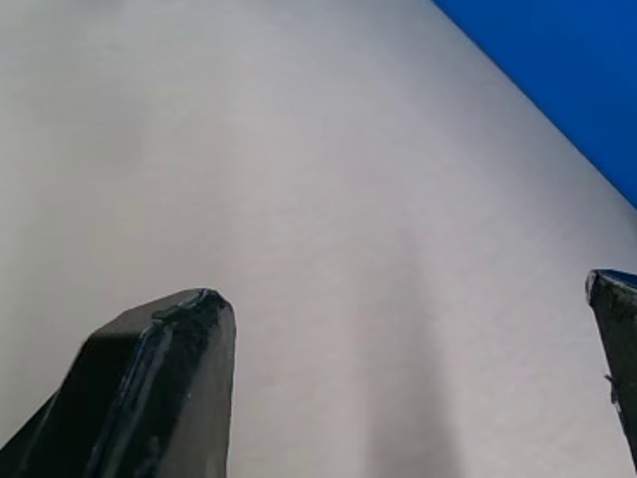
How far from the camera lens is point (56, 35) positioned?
231mm

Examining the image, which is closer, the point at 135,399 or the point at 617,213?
the point at 135,399

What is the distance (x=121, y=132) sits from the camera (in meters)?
0.213

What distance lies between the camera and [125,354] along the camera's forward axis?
2.70 inches

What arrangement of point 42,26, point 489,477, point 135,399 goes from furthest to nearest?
point 42,26, point 489,477, point 135,399

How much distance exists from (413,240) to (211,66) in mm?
90

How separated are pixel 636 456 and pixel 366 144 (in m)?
0.146

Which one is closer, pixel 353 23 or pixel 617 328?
pixel 617 328

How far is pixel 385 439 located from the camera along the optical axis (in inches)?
6.55

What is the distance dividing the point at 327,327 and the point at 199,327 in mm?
104

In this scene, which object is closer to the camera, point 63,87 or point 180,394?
point 180,394

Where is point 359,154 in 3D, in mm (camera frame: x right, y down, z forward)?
(13, -26, 212)

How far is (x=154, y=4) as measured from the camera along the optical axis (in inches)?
9.46

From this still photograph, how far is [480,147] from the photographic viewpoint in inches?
8.47

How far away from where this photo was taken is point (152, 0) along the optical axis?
241mm

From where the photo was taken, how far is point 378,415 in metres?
0.169

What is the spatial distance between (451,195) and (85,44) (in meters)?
0.129

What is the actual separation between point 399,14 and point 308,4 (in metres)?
0.033

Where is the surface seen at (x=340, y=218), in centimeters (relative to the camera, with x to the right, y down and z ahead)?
(0.7, -0.6, 19.9)

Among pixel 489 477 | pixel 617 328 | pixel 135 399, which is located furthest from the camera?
pixel 489 477

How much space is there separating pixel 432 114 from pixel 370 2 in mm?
54

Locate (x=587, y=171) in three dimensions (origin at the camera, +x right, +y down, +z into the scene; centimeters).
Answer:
(8.6, -2.1, 21.1)

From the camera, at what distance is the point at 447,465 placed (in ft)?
0.535
